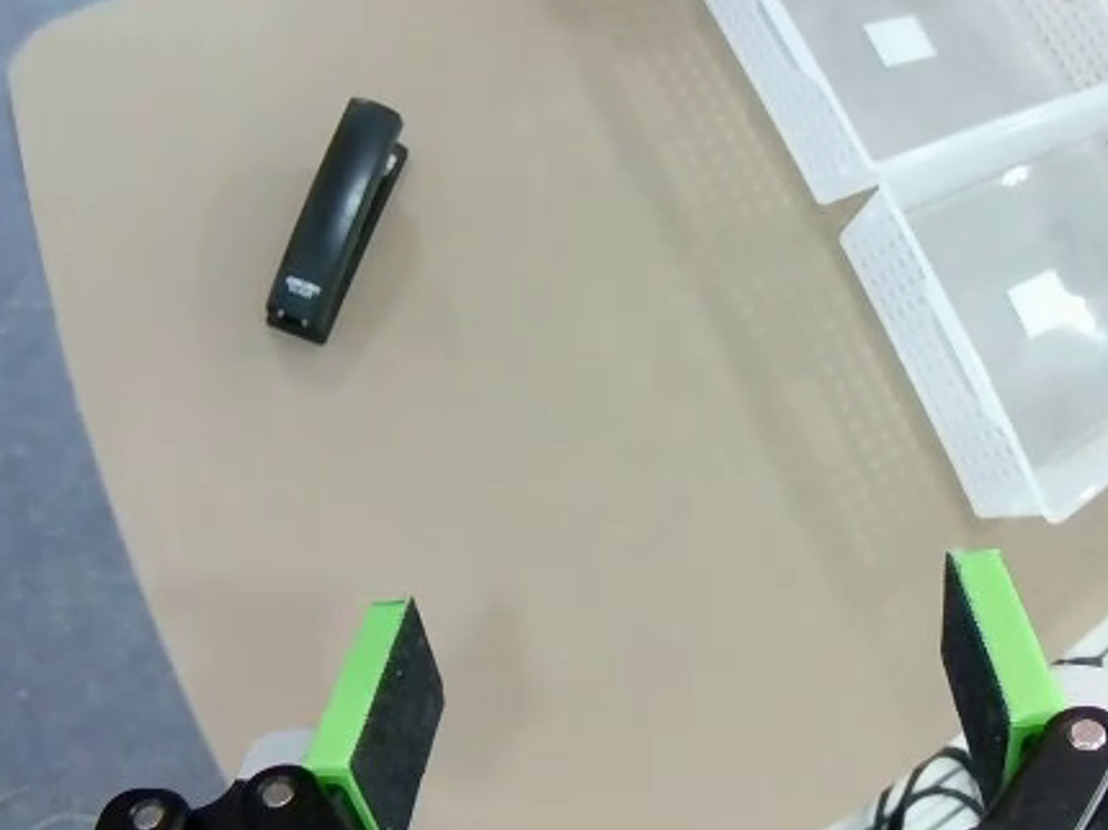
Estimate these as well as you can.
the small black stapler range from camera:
0.44 metres
